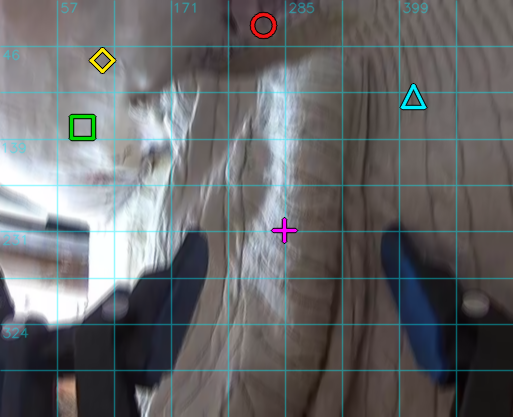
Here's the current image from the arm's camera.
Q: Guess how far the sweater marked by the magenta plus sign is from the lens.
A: 12.8 cm
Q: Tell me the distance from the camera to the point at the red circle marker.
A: 21.7 cm
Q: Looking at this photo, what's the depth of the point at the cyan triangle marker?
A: 12.8 cm
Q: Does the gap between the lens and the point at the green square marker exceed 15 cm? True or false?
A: true
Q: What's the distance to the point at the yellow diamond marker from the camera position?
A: 21.4 cm
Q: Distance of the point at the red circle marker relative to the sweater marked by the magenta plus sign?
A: 15.3 cm
